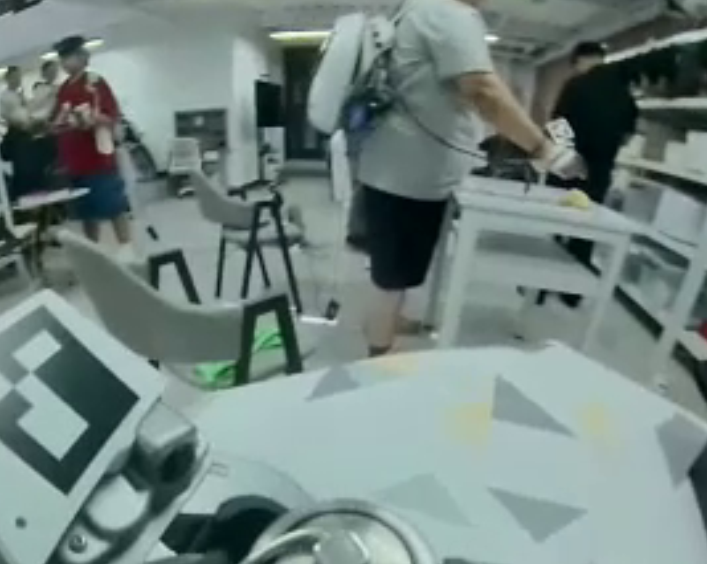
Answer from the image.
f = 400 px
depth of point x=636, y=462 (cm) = 28.8
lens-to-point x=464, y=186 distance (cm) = 143.3
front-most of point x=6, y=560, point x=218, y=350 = point x=6, y=560
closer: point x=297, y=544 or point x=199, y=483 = point x=297, y=544
